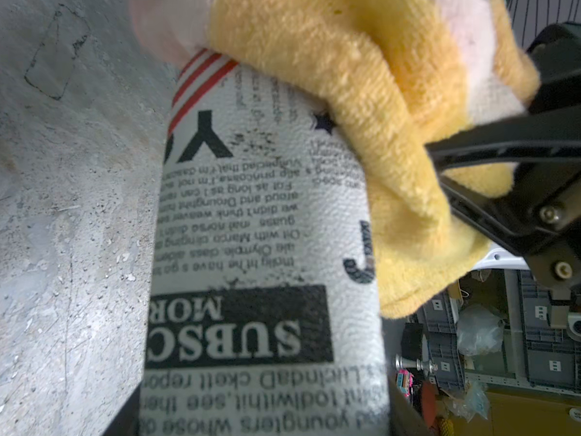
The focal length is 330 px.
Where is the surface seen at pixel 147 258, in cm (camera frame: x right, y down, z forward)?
(-9.4, 2.5, 20.6)

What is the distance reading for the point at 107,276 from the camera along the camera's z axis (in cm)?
18.3

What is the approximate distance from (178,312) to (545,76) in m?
0.143

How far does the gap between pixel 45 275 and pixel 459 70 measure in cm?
19.1

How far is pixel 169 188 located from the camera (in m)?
0.082

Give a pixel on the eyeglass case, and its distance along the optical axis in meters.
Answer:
(260, 235), 0.079 meters

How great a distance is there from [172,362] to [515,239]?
0.144 m

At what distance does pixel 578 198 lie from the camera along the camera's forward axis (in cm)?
12.7

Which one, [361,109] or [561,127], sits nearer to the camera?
[361,109]

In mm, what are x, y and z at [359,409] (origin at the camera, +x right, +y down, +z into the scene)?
(15, 41, 78)

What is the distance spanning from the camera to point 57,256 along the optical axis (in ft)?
0.529

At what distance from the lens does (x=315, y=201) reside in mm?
84

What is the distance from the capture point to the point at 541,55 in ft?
0.425

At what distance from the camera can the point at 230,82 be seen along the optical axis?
0.087 metres

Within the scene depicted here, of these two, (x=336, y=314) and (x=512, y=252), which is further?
(x=512, y=252)

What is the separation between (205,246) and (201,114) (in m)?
0.035

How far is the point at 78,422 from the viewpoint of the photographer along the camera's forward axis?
165 mm

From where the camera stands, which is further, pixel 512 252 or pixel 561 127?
pixel 512 252
